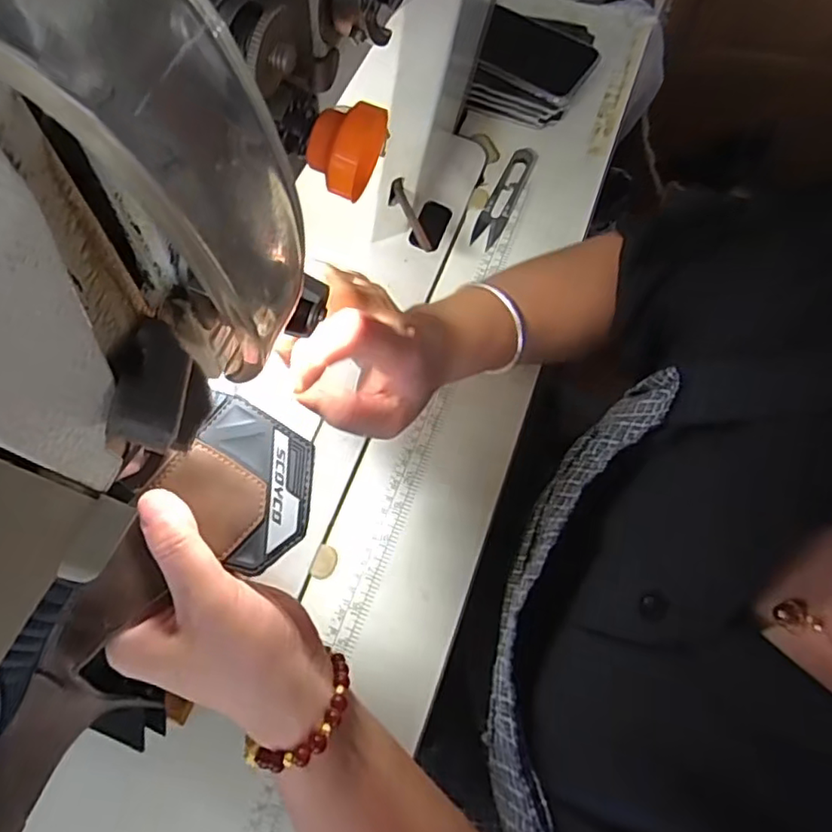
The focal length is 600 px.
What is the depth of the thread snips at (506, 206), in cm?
57.5
